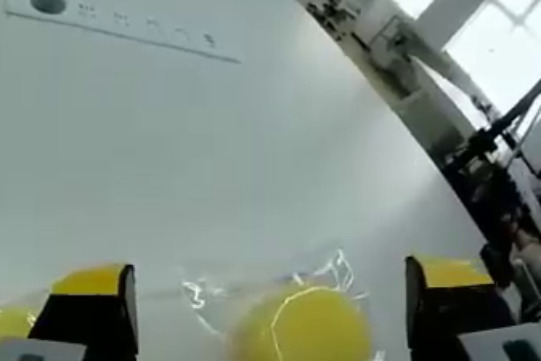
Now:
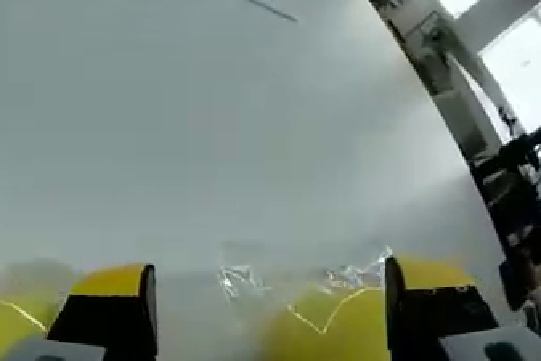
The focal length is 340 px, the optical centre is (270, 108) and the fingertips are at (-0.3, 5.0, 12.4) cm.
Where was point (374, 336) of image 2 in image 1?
[330, 325]
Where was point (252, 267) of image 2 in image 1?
[214, 280]
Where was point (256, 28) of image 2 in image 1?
[203, 77]
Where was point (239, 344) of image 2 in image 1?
[212, 346]
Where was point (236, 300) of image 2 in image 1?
[201, 310]
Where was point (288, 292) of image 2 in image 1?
[252, 297]
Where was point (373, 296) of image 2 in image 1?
[324, 294]
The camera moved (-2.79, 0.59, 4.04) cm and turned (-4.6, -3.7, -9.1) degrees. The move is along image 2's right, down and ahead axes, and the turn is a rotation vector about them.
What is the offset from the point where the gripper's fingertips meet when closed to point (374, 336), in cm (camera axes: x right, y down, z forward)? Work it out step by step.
Same point in image 1: (330, 325)
Lens distortion: too large to triangulate
Depth: about 14.4 cm
Right of the camera: about 5.5 cm
Down from the camera: about 12.0 cm
From the fingertips = (right, down, depth) - fingertips = (5.5, 12.0, 14.4) - (-0.3, 5.0, 12.4) = (5.8, 7.0, 2.0) cm
If I closed now, would that point be between the fingertips? no
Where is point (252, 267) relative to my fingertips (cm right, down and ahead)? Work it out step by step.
Same point in image 1: (214, 280)
Lens distortion: too large to triangulate
Depth: about 16.7 cm
Right of the camera: about -1.0 cm
Down from the camera: about 8.4 cm
From the fingertips = (right, down, depth) - fingertips = (-1.0, 8.4, 16.7) - (-0.3, 5.0, 12.4) = (-0.7, 3.4, 4.3) cm
If I closed now, would that point be between the fingertips? no
